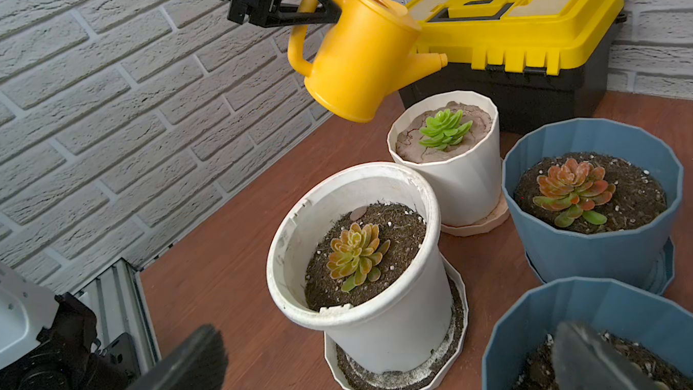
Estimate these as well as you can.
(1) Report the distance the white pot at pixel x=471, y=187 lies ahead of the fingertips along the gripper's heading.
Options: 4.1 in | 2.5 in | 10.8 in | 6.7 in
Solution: 10.8 in
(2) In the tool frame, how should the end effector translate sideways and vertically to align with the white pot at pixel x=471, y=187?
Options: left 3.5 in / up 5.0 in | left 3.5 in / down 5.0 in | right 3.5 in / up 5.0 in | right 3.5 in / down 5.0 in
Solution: right 3.5 in / down 5.0 in
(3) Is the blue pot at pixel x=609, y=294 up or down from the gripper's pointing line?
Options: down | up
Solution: down
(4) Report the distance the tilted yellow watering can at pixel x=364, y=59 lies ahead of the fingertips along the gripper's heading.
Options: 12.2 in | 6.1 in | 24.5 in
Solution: 12.2 in
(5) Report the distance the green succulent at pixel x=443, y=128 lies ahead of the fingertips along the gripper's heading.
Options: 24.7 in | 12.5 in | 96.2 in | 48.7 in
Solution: 12.5 in
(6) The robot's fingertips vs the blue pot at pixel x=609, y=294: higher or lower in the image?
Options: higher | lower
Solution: lower
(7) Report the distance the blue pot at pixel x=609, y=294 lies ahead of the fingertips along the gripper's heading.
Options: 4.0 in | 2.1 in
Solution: 4.0 in
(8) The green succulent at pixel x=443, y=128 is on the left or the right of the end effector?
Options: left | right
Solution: right
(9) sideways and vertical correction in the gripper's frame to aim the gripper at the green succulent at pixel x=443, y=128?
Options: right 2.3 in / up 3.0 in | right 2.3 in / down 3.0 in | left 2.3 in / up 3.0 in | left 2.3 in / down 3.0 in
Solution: right 2.3 in / down 3.0 in
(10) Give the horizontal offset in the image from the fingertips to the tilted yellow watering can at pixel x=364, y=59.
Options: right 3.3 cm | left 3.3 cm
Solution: left 3.3 cm
